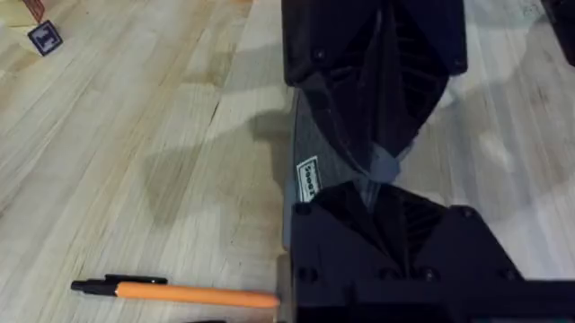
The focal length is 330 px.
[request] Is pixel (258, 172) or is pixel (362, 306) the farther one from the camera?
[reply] Pixel (258, 172) is further.
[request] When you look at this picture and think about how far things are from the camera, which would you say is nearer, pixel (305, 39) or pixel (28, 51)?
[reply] Pixel (305, 39) is nearer.
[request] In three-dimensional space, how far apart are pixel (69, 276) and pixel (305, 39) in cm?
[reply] 23.5 centimetres
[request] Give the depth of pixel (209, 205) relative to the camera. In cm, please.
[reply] Somewhere near 27.1 centimetres.
